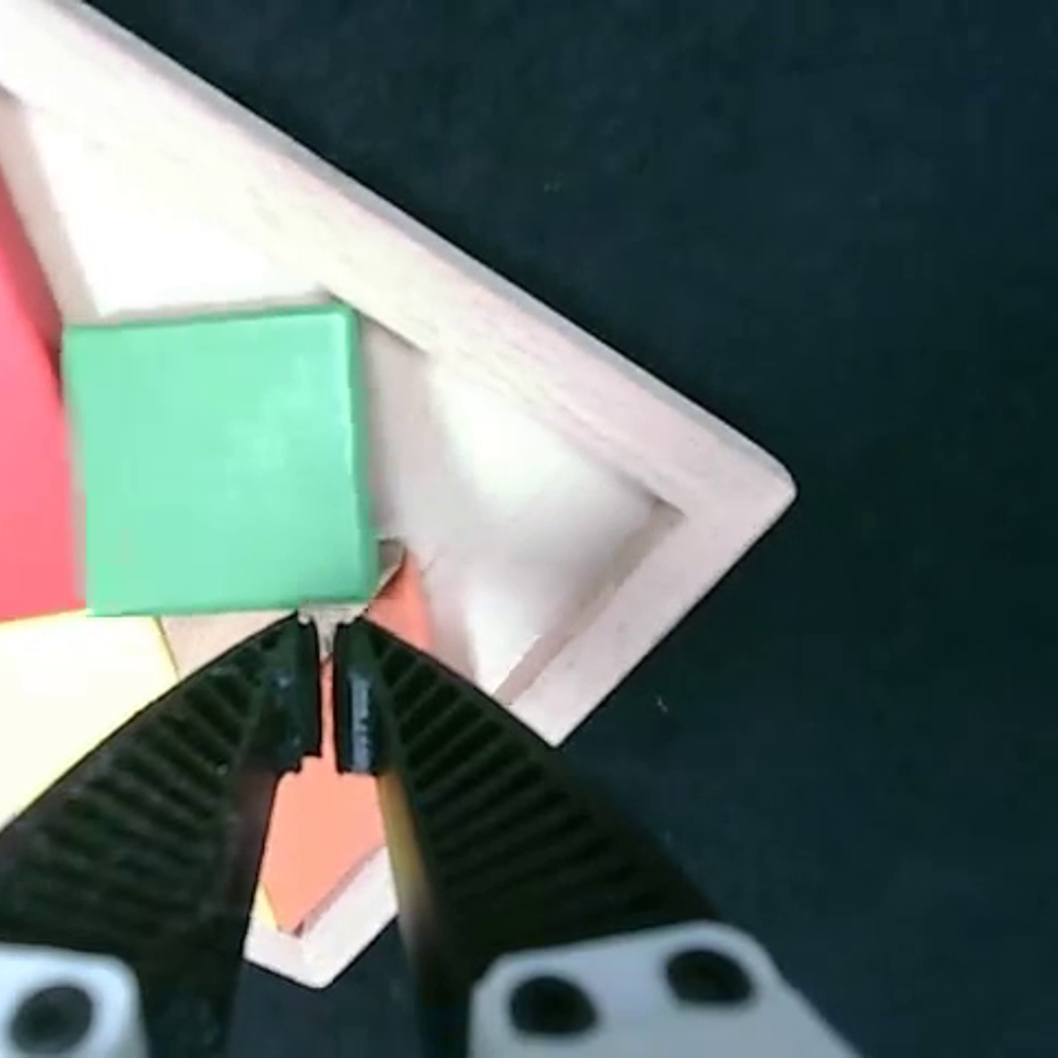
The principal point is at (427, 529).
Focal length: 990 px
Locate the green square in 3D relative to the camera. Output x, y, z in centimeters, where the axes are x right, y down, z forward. [-2.5, -0.9, 12.4]
